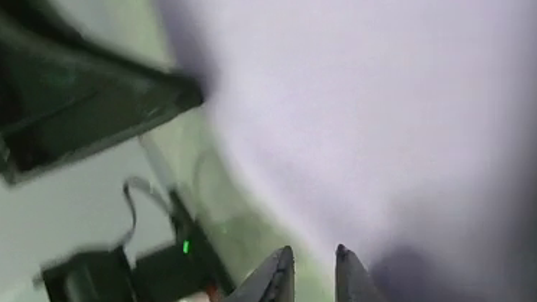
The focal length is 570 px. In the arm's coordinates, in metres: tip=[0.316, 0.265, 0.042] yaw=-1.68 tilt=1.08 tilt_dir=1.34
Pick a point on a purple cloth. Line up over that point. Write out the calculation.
Purple cloth: pixel (381, 6)
Spot straight below the gripper: (386, 231)
Error right in the image ≈ -0.008 m
Error up in the image ≈ 0.062 m
Image right, in the arm's axes = (cos(yaw), sin(yaw)) = (cos(-1.68), sin(-1.68)) = (-0.109, -0.994)
Image up, in the arm's axes = (-sin(yaw), cos(yaw)) = (0.994, -0.109)
Move = error right × image right + error up × image up = -0.008 × (-0.109, -0.994) + 0.062 × (0.994, -0.109) = (0.062, 0.001) m
New position = tip + move = (0.316, 0.265) + (0.062, 0.001) = (0.378, 0.266) m
Length of the move = √(0.062² + 0.001²) = 0.062 m
Lined up to begin with (within 0.02 m)? 0.062 ≥ 0.02, so no
